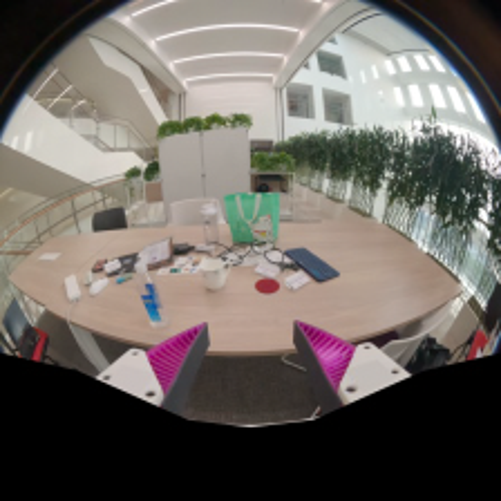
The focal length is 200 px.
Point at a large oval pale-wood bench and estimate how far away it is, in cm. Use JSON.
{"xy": [336, 303], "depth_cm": 61.0}
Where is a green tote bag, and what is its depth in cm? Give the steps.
Pixel: (244, 218)
Edges: (227, 218), (278, 218)
Size in pixels = 278 - 227 = 51 px
Physical size ~ 26.8 cm
Depth = focal length * physical size / size in pixels = 200 * 26.8 / 51 = 105.1 cm
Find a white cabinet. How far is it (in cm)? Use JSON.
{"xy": [204, 162], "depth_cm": 294.8}
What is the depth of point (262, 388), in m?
1.129
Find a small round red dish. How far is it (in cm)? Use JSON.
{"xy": [267, 285], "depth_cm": 72.0}
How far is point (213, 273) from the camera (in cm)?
64.5
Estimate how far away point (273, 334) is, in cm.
50.8
